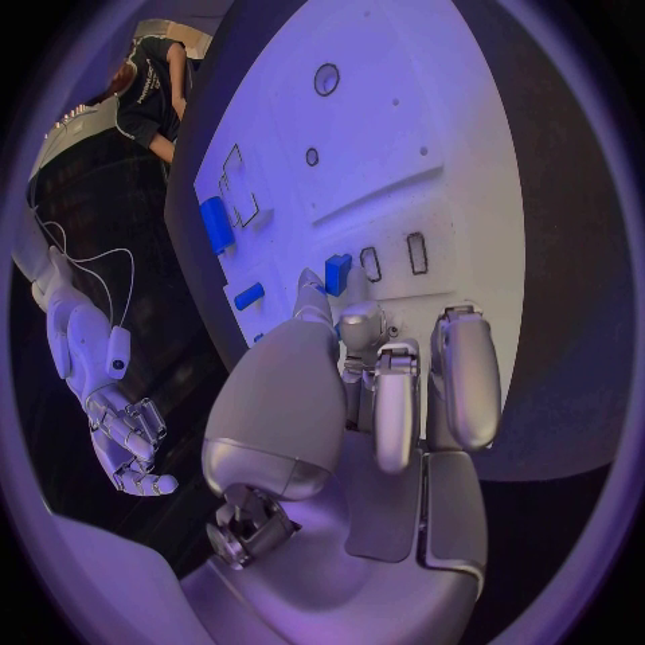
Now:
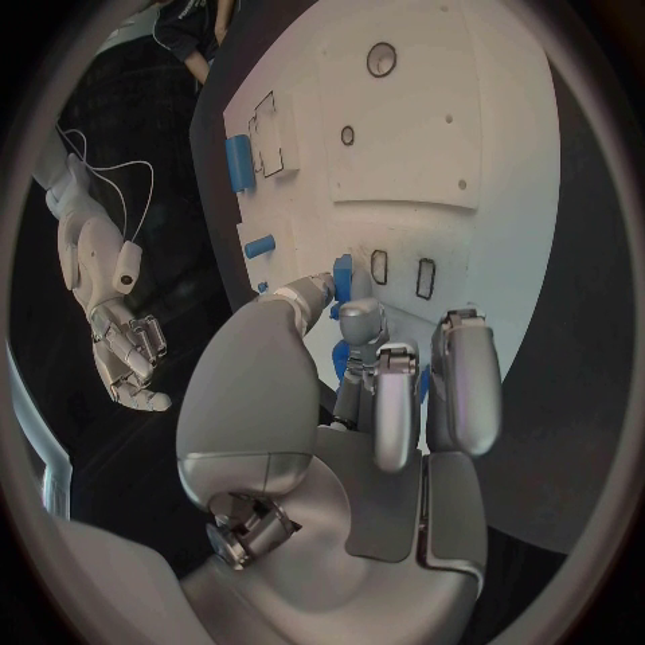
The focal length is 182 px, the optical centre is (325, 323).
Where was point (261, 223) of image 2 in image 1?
[246, 275]
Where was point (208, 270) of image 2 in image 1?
[203, 351]
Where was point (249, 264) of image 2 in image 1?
[241, 319]
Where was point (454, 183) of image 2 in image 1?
[417, 153]
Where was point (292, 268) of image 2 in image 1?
[284, 308]
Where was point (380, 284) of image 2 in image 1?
[376, 281]
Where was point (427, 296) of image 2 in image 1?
[424, 269]
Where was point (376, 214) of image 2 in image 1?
[355, 216]
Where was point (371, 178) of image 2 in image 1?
[342, 184]
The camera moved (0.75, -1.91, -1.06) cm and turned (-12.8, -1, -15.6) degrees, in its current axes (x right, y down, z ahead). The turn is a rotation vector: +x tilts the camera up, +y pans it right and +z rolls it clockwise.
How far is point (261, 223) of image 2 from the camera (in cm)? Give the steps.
Match in image 1: (246, 275)
Lens distortion: too large to triangulate
Estimated depth ≈ 22.7 cm
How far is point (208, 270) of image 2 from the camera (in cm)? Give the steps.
Match in image 1: (203, 351)
Lens distortion: too large to triangulate
Estimated depth ≈ 89.0 cm
